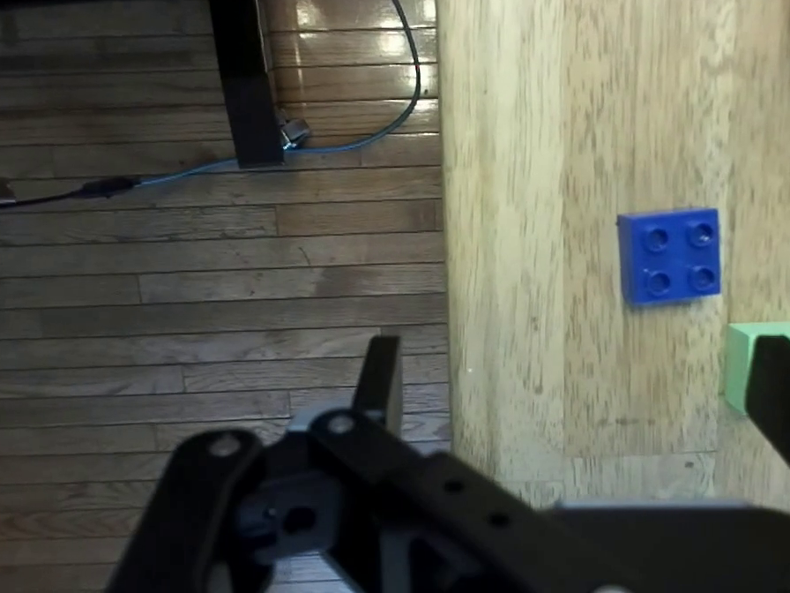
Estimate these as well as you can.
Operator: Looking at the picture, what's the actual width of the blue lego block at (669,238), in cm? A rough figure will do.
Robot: About 3 cm
